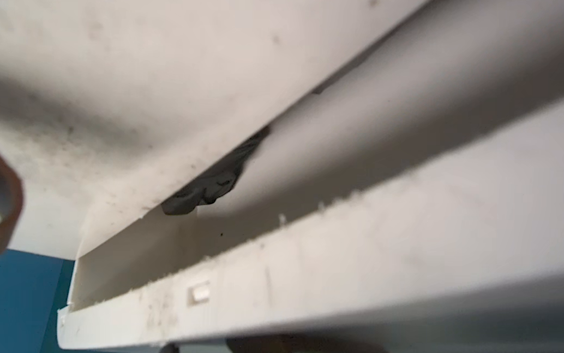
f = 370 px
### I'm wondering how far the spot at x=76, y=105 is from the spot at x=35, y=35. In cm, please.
Approx. 1.7 cm.

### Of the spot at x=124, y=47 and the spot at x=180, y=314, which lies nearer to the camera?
The spot at x=124, y=47.

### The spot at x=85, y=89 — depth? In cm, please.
Approx. 5.8 cm.

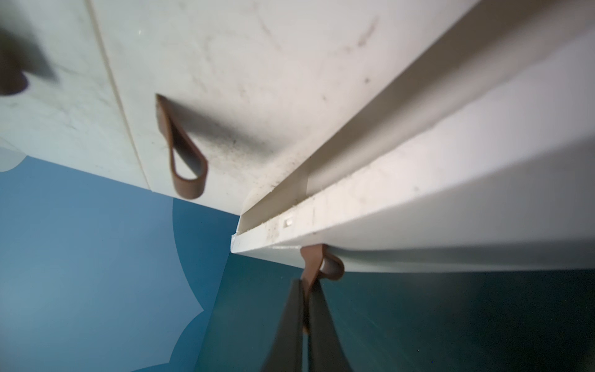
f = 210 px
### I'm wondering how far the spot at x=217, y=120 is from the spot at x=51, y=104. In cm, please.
Approx. 7.6 cm.

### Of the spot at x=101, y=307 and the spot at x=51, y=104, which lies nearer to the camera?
The spot at x=51, y=104.

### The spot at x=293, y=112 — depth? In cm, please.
Approx. 6.5 cm.

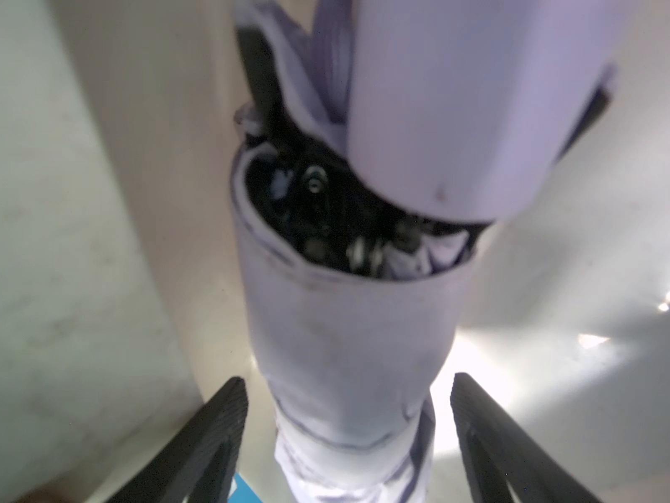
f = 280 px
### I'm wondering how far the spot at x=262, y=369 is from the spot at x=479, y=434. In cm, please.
Approx. 6.5 cm.

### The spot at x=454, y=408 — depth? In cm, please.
Approx. 9.9 cm.

